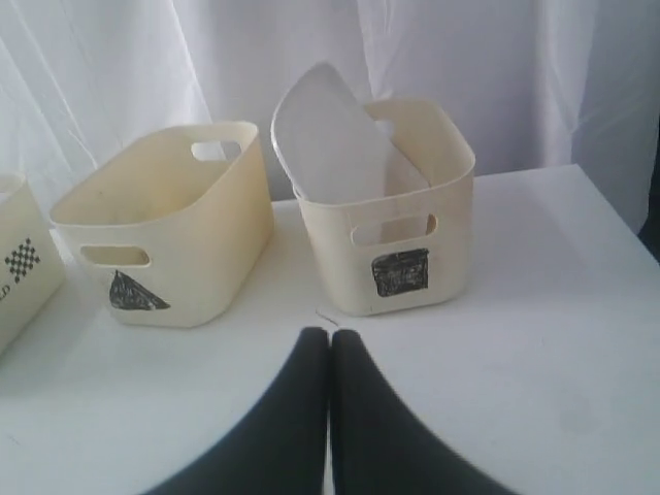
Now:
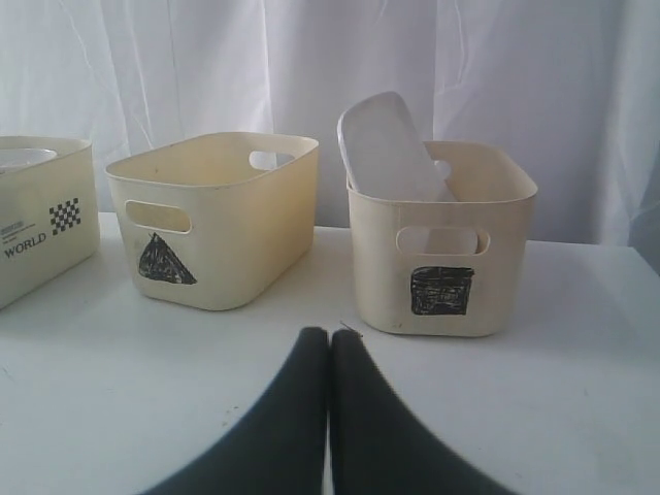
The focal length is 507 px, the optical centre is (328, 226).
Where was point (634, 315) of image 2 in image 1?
[582, 245]
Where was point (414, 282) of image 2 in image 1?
[375, 270]
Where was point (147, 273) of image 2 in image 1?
[120, 305]
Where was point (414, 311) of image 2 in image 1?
[380, 295]
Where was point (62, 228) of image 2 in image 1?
[23, 273]
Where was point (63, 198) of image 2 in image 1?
[15, 243]
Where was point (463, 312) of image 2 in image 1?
[425, 286]
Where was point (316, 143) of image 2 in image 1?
[256, 130]
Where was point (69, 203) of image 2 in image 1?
[22, 246]
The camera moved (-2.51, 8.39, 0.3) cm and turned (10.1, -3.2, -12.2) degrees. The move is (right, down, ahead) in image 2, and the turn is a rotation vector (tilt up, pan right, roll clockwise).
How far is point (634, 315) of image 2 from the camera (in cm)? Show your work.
In image 1: (582, 245)
Lens distortion: small
Corrected for the turn = (582, 245) rotated by (-10.1, 3.2, 12.2) degrees = (607, 398)
Disparity in y = 398 − 315 = 83 px
Pixels from centre = 398 − 226 = 172 px
Depth = (focal length × move down − pixels from centre × move ahead) / disparity = (507 × 8.39 − 172 × 0.3) / 83 = (4253.73 − 51.6) / 83 = 4202.13 / 83 = 50.6 cm
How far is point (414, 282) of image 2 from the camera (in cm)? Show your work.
In image 1: (375, 270)
Lens distortion: small
Corrected for the turn = (375, 270) rotated by (-10.1, 3.2, 12.2) degrees = (385, 375)
Disparity in y = 375 − 282 = 93 px
Pixels from centre = 375 − 226 = 149 px
Depth = (focal length × move down − pixels from centre × move ahead) / disparity = (507 × 8.39 − 149 × 0.3) / 93 = (4253.73 − 44.7) / 93 = 4209.03 / 93 = 45.3 cm
